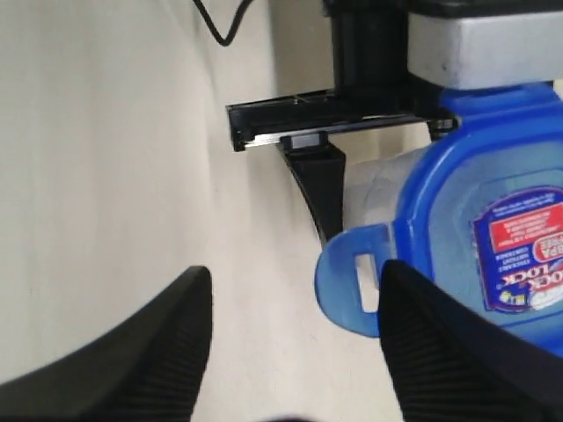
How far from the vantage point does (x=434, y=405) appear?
8.1 cm

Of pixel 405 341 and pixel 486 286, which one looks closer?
pixel 405 341

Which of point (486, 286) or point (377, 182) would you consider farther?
point (377, 182)

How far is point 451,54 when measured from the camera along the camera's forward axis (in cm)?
13.6

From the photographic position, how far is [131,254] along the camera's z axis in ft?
0.920

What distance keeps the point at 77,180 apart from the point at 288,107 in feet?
0.498

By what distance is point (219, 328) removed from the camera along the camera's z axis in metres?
0.293

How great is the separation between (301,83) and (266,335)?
0.174 meters

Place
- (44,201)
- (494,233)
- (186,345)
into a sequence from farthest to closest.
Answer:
(44,201)
(494,233)
(186,345)

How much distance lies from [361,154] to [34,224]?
21.5cm

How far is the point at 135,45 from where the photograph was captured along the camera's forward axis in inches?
10.81

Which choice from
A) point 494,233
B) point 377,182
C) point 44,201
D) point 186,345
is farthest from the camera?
point 44,201

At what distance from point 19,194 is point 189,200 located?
3.97 inches

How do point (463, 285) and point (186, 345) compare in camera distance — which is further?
point (463, 285)

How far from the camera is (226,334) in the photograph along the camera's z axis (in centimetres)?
29.4

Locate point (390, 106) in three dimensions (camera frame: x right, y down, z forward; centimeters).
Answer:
(5.0, -4.0, 19.8)

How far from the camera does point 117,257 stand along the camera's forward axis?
27.9 cm

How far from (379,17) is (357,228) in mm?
96

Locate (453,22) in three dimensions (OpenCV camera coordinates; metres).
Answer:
(0.052, -0.052, 0.132)

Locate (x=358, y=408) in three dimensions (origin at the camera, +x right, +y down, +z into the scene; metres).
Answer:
(0.056, 0.154, 0.313)

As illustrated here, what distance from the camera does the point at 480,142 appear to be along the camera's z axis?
13.9 cm

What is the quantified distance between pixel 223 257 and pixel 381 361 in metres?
0.138

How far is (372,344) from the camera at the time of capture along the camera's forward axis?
313mm
